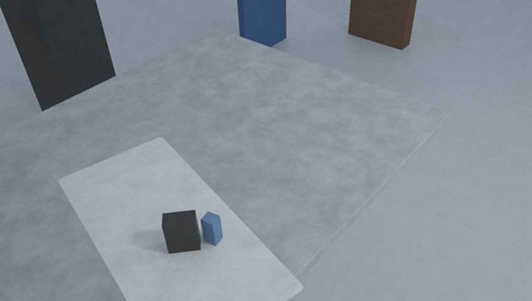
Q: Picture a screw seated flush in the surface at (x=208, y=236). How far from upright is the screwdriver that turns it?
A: About 90°.
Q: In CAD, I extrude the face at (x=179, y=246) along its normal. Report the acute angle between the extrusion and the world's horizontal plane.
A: About 0°.
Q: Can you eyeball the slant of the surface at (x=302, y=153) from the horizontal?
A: About 0°.
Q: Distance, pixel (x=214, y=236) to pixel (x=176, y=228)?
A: About 0.08 m.
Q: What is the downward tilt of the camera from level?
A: About 39°.
